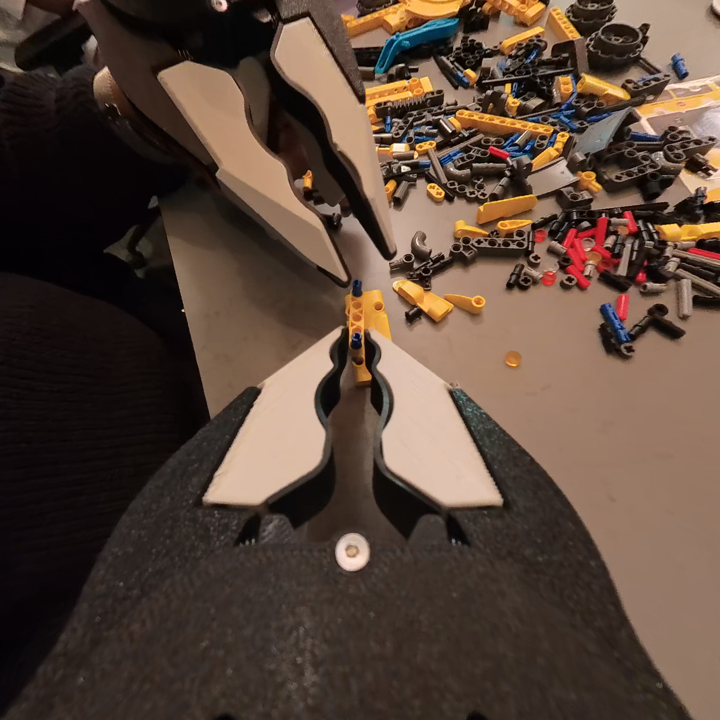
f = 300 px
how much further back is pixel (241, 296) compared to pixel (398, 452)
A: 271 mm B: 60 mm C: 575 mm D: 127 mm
D
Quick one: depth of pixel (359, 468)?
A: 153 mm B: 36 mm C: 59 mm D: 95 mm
A
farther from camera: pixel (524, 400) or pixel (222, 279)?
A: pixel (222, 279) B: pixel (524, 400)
A
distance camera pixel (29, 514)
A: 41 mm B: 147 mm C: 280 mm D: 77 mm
B
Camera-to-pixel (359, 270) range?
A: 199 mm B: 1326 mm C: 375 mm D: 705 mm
A
